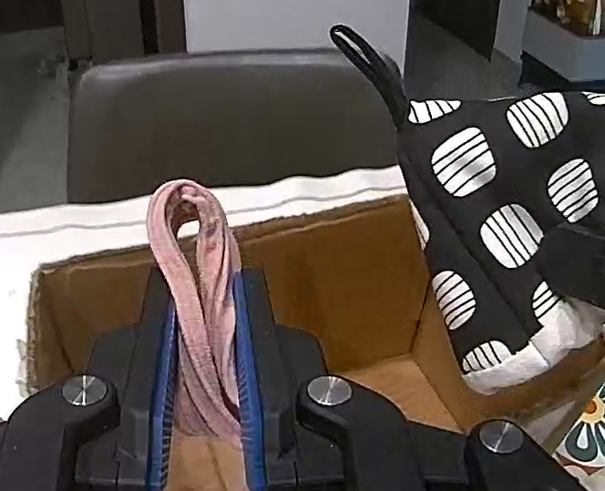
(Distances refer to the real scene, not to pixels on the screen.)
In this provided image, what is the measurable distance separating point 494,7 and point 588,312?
9.618 ft

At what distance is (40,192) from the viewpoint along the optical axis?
1.682 meters

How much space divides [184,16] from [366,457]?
129.2 cm

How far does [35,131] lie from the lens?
77.43 inches

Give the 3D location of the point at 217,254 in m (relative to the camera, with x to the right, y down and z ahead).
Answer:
(-0.017, 0.002, 0.112)

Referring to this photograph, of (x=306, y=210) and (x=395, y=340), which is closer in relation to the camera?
(x=395, y=340)

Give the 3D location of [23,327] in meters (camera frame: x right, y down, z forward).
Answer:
(-0.213, 0.071, 0.398)

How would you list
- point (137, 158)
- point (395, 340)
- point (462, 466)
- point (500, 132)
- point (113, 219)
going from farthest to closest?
1. point (137, 158)
2. point (113, 219)
3. point (395, 340)
4. point (500, 132)
5. point (462, 466)

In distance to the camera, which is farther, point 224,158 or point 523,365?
point 224,158

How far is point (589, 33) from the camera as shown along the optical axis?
2.062m

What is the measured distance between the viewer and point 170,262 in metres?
0.106

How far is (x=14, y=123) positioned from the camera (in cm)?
202.1

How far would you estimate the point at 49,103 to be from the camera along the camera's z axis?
215.5cm

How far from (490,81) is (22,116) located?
7.118 ft

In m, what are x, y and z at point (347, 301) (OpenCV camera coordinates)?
(0.027, 0.034, 0.332)

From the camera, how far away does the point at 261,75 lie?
56.0cm

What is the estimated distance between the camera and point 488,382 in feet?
0.485

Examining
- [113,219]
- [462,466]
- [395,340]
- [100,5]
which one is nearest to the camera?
[462,466]

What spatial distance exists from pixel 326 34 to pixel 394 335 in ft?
3.674

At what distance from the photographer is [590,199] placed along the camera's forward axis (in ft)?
0.431

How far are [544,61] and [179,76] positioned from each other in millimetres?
2232

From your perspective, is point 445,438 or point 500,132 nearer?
point 445,438
